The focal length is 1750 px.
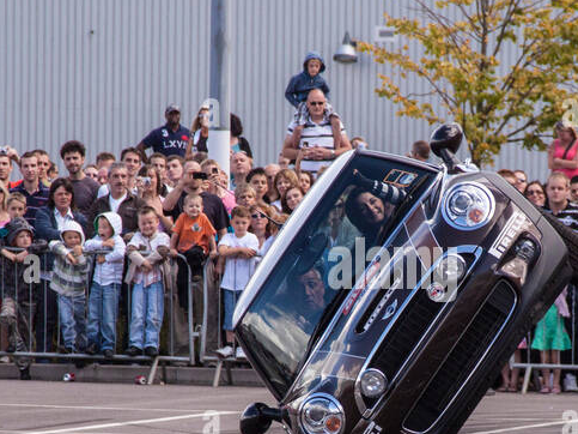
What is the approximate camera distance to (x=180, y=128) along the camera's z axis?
26.5m

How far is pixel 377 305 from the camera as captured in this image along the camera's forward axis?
9656 mm

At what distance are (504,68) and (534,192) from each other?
16175mm

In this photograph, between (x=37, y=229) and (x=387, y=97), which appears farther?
(x=387, y=97)

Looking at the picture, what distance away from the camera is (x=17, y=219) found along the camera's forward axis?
2068cm

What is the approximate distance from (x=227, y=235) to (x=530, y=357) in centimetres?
369

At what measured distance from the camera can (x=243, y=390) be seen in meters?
19.3

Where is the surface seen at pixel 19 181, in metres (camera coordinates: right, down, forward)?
(-3.35, -0.43, 22.15)

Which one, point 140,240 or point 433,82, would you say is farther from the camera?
point 433,82

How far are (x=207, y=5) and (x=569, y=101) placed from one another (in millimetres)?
10019

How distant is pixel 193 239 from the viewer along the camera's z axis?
20.1 metres

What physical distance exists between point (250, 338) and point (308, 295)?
0.41 meters

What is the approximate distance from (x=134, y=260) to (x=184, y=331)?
3.33 ft

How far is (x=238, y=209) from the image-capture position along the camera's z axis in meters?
20.0

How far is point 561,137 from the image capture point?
22.9 metres

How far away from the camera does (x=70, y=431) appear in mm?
15139

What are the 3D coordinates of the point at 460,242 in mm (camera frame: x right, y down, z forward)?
(966, 144, 9869)

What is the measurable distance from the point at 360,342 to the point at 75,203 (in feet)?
41.1

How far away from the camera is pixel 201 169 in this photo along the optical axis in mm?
20842

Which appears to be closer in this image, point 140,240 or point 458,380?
point 458,380

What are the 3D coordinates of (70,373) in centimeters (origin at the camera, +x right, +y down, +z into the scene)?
(-254, 182, 2047)

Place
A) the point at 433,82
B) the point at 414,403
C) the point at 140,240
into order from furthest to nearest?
the point at 433,82
the point at 140,240
the point at 414,403

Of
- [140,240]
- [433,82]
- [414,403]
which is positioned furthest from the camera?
[433,82]
